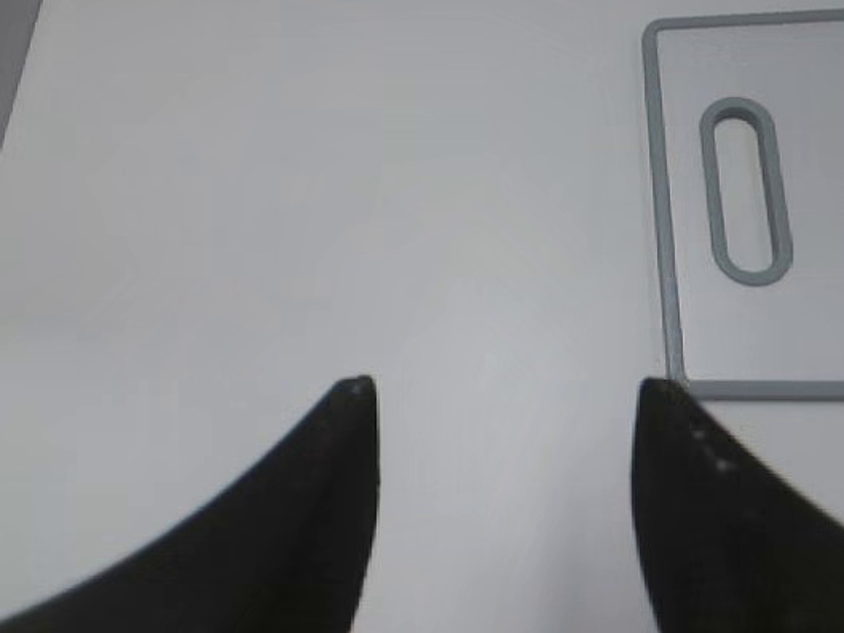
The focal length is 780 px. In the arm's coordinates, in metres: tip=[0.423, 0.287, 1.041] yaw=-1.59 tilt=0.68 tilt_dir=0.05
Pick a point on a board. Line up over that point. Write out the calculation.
Board: at (664, 222)
Going straight down, the gripper lands at: (525, 476)
Gap right in the image ≈ 0.076 m
Gap up in the image ≈ 0.130 m
Image right, in the arm's axes = (cos(yaw), sin(yaw)) = (cos(-1.59), sin(-1.59)) = (-0.019, -1.000)
Image up, in the arm's axes = (-sin(yaw), cos(yaw)) = (1.000, -0.019)
Move = gap right · image right + gap up · image up = 0.076 · (-0.019, -1.000) + 0.130 · (1.000, -0.019) = (0.129, -0.078) m
Goal = tip + move = (0.423, 0.287) + (0.129, -0.078) = (0.552, 0.209) m
Distance to move = √(0.129² + (-0.078)²) = 0.151 m
Already lined up (within 0.02 m)? 0.151 ≥ 0.02, so no
